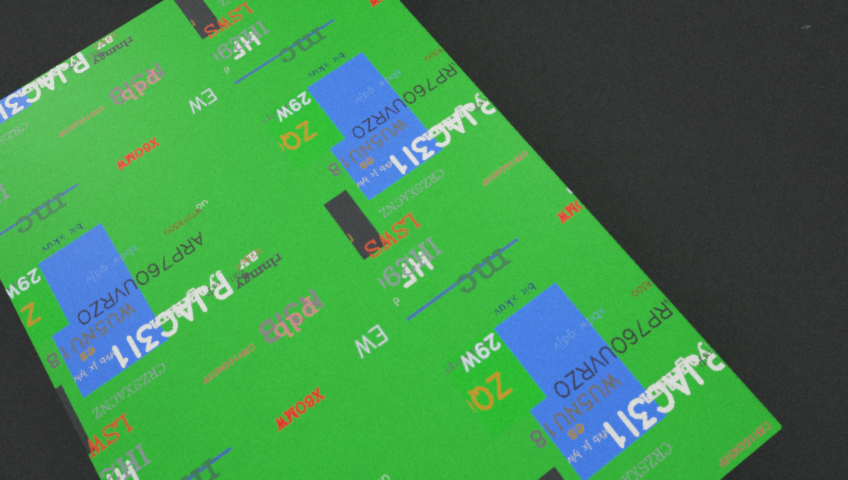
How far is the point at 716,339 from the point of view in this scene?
8.09 inches

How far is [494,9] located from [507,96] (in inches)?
1.53

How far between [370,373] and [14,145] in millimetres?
142

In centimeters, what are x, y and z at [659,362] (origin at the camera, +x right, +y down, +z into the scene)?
(6.4, 3.3, 17.6)

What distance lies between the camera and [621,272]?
0.608 ft

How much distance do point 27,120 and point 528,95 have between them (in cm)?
17.3

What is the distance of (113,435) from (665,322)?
0.156 m

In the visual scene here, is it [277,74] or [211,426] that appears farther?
[277,74]

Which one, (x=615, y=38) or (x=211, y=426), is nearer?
(x=211, y=426)

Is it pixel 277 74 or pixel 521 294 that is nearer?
pixel 521 294

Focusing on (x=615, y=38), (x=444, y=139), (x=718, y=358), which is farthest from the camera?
(x=615, y=38)

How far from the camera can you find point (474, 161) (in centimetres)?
20.0

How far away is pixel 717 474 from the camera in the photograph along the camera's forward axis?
0.545ft

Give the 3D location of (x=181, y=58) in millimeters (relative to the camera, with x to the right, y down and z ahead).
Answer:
(-82, -62, 221)

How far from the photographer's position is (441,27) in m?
0.252

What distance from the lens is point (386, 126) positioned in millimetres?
206

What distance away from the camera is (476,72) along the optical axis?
244 mm

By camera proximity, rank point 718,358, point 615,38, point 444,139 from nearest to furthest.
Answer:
point 718,358
point 444,139
point 615,38

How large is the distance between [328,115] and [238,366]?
0.083 m

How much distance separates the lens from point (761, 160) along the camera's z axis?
224 mm

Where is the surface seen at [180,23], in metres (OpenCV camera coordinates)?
(-0.084, -0.075, 0.226)

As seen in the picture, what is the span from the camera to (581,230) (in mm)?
190

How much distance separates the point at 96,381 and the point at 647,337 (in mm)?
156
